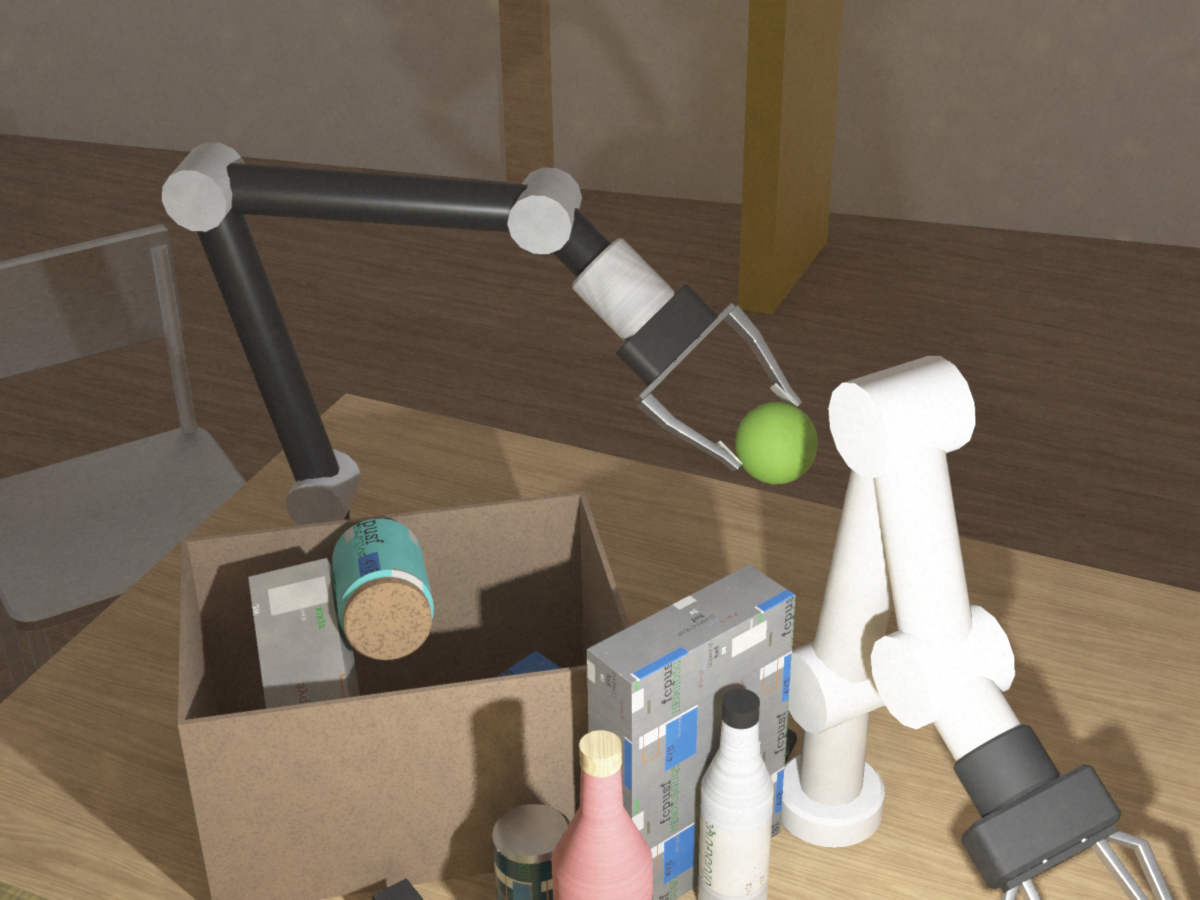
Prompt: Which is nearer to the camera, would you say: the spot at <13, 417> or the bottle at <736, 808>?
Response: bottle at <736, 808>

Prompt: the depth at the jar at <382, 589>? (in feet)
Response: 4.8

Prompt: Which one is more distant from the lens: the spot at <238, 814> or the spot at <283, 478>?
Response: spot at <283, 478>

